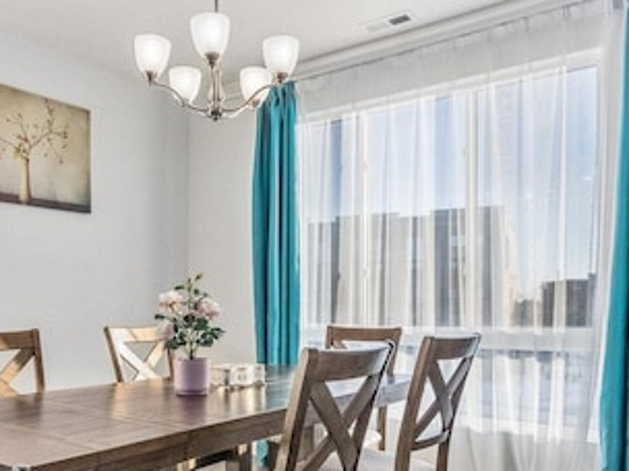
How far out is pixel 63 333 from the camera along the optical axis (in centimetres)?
406

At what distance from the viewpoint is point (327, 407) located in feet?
5.64

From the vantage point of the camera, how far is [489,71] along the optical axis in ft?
12.8

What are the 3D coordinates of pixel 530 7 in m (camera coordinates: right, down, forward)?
(1.11, -1.18, 3.80)

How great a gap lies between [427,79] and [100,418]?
2.95m

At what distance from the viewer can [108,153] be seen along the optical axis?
4.53 m

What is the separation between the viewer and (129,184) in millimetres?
4677

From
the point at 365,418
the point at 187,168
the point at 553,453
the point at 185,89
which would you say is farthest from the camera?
the point at 187,168

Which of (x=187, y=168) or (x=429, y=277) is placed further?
(x=187, y=168)

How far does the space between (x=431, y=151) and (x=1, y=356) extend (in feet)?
9.25

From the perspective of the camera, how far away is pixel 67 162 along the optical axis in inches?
165

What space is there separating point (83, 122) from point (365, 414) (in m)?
3.24

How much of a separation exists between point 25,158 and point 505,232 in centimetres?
283

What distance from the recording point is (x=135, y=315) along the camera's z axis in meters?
4.63

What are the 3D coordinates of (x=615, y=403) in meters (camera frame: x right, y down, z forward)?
(1.41, 0.81, 3.25)

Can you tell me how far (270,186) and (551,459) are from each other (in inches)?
95.9

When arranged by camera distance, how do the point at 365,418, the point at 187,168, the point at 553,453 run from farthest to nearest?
the point at 187,168, the point at 553,453, the point at 365,418

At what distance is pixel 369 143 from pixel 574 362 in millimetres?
1764

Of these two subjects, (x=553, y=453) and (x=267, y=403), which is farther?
(x=553, y=453)

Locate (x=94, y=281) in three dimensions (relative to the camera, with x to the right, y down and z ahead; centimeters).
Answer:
(-150, 32, 433)

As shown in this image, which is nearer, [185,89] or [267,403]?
[267,403]

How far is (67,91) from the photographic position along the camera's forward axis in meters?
4.25

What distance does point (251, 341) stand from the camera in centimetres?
474
